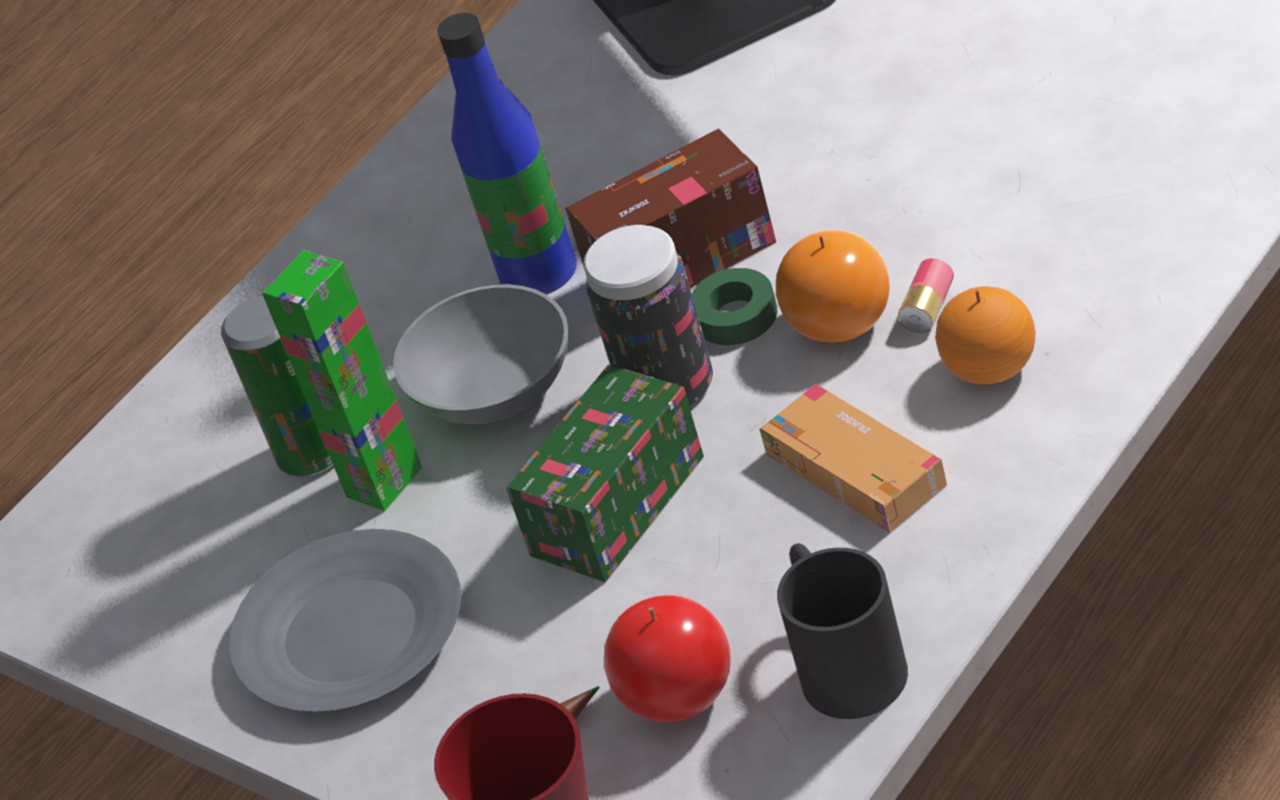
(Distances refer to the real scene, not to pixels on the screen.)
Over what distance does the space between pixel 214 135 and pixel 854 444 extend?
1.754 metres

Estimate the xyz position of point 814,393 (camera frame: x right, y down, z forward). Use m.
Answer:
(0.119, -0.004, 2.030)

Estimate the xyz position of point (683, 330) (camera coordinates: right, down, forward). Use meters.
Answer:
(0.030, -0.048, 2.039)

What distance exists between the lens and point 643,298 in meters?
2.010

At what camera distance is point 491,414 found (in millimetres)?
2076

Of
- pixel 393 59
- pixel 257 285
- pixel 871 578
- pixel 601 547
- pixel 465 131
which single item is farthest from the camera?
pixel 393 59

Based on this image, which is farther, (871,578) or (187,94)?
(187,94)

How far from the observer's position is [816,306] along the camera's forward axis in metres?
2.053

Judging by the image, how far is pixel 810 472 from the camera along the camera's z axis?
1996mm

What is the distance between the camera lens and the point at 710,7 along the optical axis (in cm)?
239.9

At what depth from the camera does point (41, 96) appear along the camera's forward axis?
3.717 meters

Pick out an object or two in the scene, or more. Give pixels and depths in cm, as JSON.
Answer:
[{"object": "box", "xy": [343, 379], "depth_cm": 200.0}, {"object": "jar", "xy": [647, 308], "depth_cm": 201.1}]

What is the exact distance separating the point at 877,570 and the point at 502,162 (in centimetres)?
46.8

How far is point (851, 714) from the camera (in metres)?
1.849

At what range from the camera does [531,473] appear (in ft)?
6.469

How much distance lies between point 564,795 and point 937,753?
964 mm

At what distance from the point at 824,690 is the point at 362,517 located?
401 mm

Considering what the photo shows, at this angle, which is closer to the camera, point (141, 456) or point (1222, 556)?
point (141, 456)
